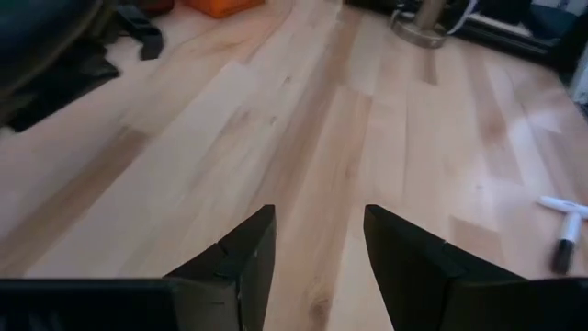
dist pixel [100, 252] to pixel [256, 131]? Use m.

It's about 0.156 meters.

What depth would a depth sensor at the camera report for pixel [256, 131]? Use m.

Pixel [256, 131] sits about 0.281 meters away.

Are the camera and pixel [79, 34] separated by more than 0.1 meters? Return a boolean.

true

Estimate the distance that separates pixel [284, 279] and pixel [463, 133]. Use m.

It's about 0.282 meters.

For pixel [255, 316] and pixel [259, 161], which is farther from the camera?

Pixel [259, 161] is further away.

What's the camera depth reading for pixel [100, 252]? Use m.

Approximately 0.183 meters.

Seen from the camera, which is farther off, pixel [284, 279] or pixel [463, 133]?

The more distant is pixel [463, 133].

